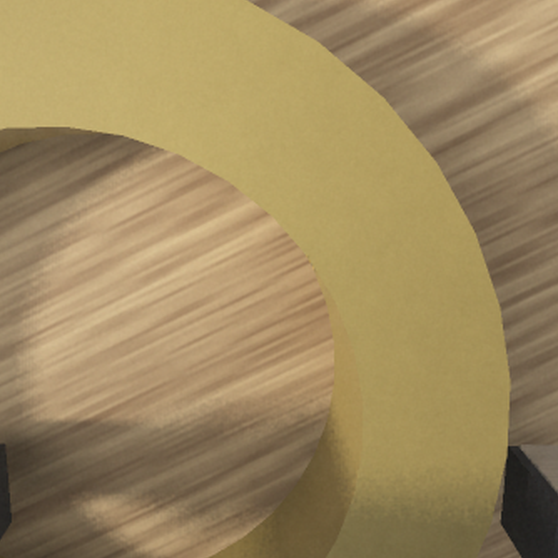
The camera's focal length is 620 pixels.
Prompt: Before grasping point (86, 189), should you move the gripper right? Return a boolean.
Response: False

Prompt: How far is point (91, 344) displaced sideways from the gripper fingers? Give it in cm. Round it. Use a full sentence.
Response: The off-center distance of point (91, 344) from the gripper centerline is 3 centimeters left.

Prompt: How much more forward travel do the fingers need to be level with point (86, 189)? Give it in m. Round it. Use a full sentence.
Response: In the gripper's forward direction, the gap from the tips to point (86, 189) measures 0.01 meters.

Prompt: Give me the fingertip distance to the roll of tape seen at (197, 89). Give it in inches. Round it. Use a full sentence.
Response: The roll of tape seen at (197, 89) lies roughly 2 inches from the fingertips.

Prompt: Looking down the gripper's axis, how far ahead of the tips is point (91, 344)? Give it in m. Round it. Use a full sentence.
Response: Looking down the gripper's axis, the fingertips are behind point (91, 344) by 0.01 meters.

